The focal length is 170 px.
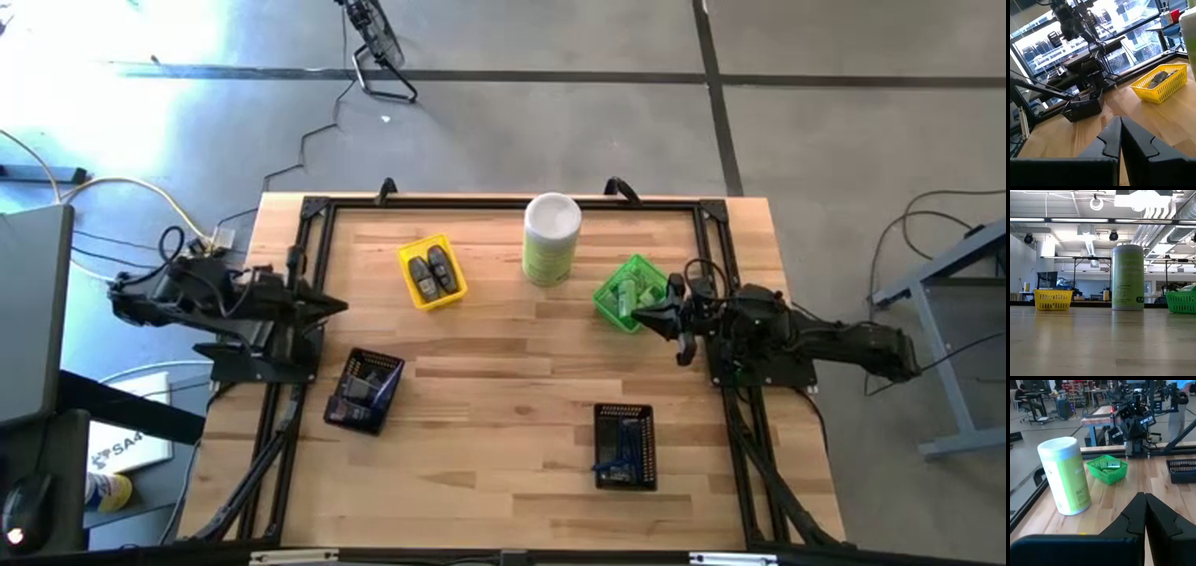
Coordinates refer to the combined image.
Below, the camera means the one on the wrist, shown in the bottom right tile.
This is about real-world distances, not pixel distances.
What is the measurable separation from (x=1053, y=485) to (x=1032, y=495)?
19.2 centimetres

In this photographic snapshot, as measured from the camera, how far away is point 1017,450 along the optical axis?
412.5 cm

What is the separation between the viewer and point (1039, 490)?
66.9 centimetres

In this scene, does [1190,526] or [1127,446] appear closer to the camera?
[1190,526]

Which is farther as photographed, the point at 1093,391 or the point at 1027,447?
the point at 1093,391

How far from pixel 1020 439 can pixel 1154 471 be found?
16.168ft

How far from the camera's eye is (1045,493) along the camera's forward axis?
66.4 cm

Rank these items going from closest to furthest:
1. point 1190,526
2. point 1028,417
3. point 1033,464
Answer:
point 1190,526 < point 1033,464 < point 1028,417

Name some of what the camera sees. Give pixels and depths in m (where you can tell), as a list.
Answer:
- black tray (1189, 469)
- green tray (1107, 468): 0.659 m

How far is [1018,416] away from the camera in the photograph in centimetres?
658.7

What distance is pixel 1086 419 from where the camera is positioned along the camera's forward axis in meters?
1.941

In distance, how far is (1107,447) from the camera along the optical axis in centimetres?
100.8

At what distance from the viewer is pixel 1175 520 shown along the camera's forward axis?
2.55 inches

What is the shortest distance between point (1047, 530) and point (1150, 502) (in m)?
0.466

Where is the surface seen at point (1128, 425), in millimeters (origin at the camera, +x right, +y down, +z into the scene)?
(98, -182, 631)

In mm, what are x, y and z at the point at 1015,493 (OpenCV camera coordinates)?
(-1161, 283, 2447)

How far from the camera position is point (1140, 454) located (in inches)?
32.80

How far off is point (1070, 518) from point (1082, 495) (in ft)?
0.256
